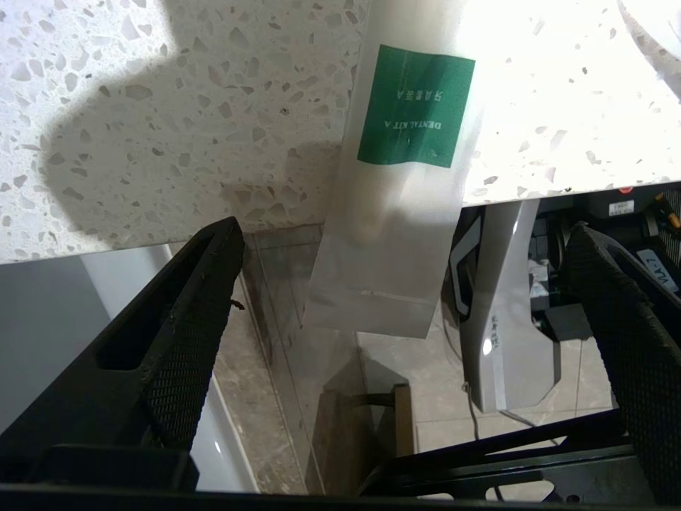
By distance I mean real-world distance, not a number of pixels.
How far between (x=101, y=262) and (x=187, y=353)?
1.230ft

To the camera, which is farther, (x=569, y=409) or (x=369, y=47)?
(x=569, y=409)

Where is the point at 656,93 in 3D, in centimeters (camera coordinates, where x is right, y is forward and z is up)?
(8.4, 11.7, 4.3)

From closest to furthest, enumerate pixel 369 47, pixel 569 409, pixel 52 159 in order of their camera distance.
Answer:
pixel 369 47
pixel 52 159
pixel 569 409

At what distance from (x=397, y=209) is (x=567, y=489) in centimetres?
18.1

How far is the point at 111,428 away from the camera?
0.07m

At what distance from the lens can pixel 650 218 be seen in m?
0.76

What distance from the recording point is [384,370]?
1.27 metres

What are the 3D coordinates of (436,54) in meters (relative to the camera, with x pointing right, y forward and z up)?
(0.024, 0.112, 0.049)

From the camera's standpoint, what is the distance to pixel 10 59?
5.06 inches

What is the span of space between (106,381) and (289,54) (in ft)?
0.29

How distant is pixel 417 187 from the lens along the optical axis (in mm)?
129

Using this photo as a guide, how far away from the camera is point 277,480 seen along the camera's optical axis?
582 millimetres

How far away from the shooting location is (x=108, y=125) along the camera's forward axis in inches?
5.29

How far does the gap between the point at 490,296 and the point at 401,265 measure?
72.5 centimetres

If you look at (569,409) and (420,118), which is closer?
(420,118)

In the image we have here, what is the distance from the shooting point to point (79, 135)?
0.14m

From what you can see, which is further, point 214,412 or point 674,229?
point 674,229

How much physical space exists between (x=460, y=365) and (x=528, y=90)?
119.4cm

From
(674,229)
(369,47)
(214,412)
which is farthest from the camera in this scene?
(674,229)

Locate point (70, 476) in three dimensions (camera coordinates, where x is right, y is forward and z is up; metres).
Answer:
(-0.038, 0.066, -0.031)

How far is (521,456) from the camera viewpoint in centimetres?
22.1

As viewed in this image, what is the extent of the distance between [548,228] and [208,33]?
801 millimetres
